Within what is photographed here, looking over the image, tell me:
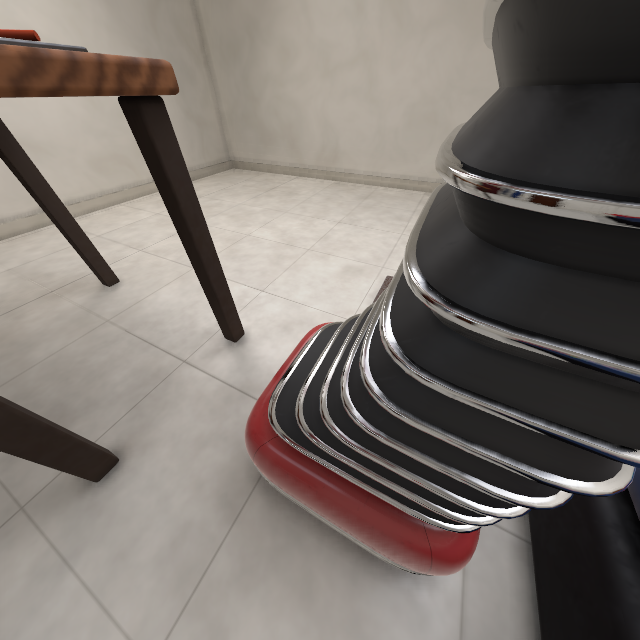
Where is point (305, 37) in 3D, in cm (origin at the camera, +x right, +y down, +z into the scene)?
(-13.0, -252.4, 207.6)

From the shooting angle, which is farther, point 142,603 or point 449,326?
point 142,603

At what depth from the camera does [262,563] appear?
51.3 cm

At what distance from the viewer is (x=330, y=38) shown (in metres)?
2.009

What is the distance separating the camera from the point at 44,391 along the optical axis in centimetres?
81.6

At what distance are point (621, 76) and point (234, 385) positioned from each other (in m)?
0.907

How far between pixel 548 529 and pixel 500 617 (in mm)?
194

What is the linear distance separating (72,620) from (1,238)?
2.474 meters

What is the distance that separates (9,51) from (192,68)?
3.275 meters

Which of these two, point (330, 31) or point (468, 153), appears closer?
point (468, 153)

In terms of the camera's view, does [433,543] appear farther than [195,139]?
No

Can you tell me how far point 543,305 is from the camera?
117mm

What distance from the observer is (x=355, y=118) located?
2279 millimetres

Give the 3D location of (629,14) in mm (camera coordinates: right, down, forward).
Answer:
(91, -90, 68)

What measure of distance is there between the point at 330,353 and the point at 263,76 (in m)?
3.273

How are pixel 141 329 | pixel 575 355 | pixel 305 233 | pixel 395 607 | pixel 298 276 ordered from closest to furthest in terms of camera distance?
pixel 575 355
pixel 395 607
pixel 141 329
pixel 298 276
pixel 305 233

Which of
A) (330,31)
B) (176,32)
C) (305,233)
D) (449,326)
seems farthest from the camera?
(176,32)

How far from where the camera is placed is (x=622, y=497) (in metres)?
0.414

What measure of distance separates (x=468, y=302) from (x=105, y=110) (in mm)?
3179

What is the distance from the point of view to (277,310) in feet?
3.635

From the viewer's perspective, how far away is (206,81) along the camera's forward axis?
102.53 inches

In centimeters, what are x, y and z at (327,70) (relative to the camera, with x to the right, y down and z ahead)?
(6.9, -230.7, 214.9)

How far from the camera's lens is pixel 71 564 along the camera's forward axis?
514 millimetres
